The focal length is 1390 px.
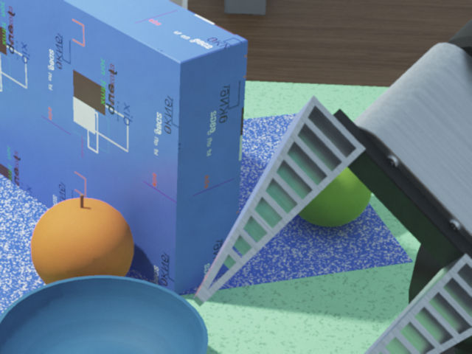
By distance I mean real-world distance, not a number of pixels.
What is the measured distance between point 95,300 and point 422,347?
45.1 cm

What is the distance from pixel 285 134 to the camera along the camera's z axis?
1.778 feet

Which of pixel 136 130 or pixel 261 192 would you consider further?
pixel 136 130

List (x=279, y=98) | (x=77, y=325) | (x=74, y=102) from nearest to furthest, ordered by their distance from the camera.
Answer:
(x=77, y=325) → (x=74, y=102) → (x=279, y=98)

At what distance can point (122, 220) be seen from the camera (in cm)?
96.7

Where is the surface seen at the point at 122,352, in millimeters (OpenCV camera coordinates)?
(-76, 116, 923)

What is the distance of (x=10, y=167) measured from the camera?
1.107 metres

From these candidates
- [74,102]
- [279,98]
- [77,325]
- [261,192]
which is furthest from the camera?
[279,98]

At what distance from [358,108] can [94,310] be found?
406 mm

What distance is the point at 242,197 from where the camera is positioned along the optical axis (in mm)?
1109

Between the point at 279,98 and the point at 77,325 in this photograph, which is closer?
the point at 77,325

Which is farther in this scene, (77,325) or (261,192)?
(77,325)

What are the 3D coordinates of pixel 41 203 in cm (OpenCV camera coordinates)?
(-15.2, 2.0, 108.8)

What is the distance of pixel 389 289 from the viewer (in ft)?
3.305

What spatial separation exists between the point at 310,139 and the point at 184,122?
39.2cm

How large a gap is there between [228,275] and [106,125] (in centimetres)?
49.1

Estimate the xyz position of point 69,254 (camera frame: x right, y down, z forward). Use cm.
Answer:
(-11.2, 5.3, 94.0)

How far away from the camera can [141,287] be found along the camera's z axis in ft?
3.076

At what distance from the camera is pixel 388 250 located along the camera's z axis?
105.2 cm

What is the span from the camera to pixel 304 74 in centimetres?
322.1

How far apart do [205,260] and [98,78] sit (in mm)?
150

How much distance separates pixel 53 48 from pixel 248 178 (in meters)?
0.216

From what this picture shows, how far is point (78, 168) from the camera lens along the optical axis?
1.029m
